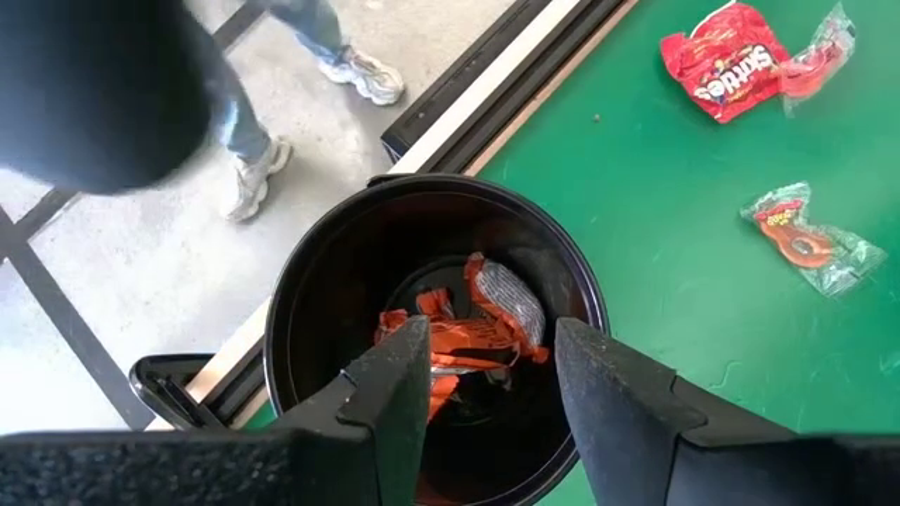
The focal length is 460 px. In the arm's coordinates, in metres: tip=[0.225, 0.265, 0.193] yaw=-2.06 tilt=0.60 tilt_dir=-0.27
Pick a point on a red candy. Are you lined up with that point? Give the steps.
Red candy: pixel (723, 61)
Where the gripper would land if lowered straight down: (513, 352)
Offset right in the image ≈ 0.145 m
Offset up in the image ≈ 0.189 m
Image right, in the arm's axes = (cos(yaw), sin(yaw)) = (cos(-2.06), sin(-2.06)) = (-0.470, -0.883)
Image up, in the arm's axes = (-sin(yaw), cos(yaw)) = (0.883, -0.470)
Move = offset right × image right + offset up × image up = 0.145 × (-0.470, -0.883) + 0.189 × (0.883, -0.470) = (0.099, -0.217) m
New position = tip + move = (0.225, 0.265) + (0.099, -0.217) = (0.324, 0.048) m
Length of the move = √(0.099² + (-0.217)²) = 0.239 m
Lined up (within 0.02 m)? 0.239 ≥ 0.02, so no
